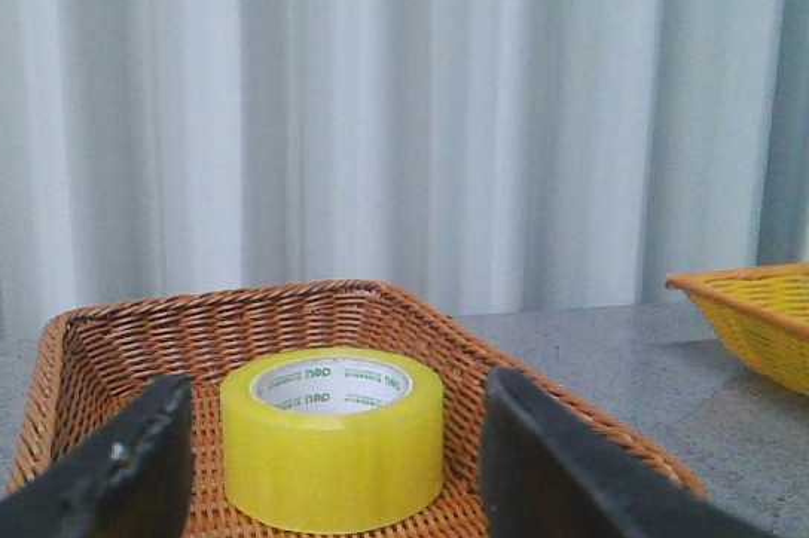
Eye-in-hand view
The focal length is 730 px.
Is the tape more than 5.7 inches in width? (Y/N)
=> N
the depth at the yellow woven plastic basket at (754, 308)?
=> ~19.2 inches
